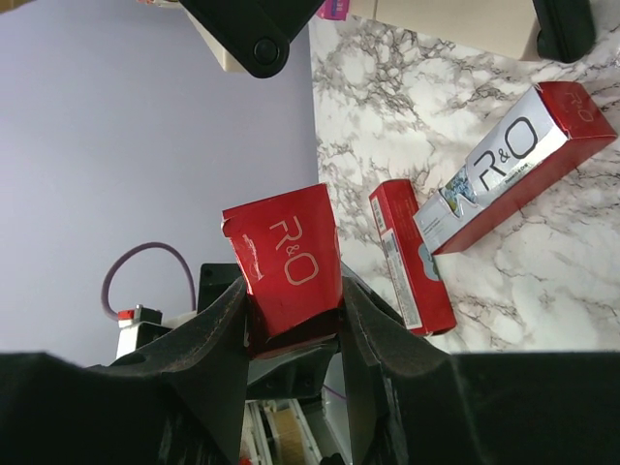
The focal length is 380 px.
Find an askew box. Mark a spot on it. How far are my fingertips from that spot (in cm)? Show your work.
Where the fingertips would meet: pixel (296, 285), depth ≈ 14.9 cm
Askew box: pixel (554, 128), depth ≈ 23.4 cm
Forward = object depth - fingertip depth = 23.4 - 14.9 = 8.5 cm
Right of the fingertips ≈ 15.7 cm
Down from the fingertips ≈ -8.6 cm
Straight-line distance = √(forward² + right² + down²) = √(8.5² + 15.7² + (-8.6)²) = 19.8 cm
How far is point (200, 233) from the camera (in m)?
0.803
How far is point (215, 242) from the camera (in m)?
0.821
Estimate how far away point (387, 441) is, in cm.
6.5
